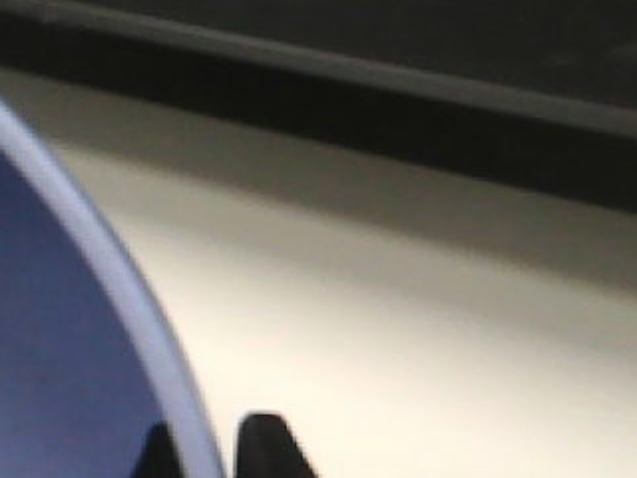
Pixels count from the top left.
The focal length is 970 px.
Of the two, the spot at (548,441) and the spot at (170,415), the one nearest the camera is the spot at (170,415).
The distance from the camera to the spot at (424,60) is 0.306 m.
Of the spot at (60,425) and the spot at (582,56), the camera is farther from the spot at (582,56).
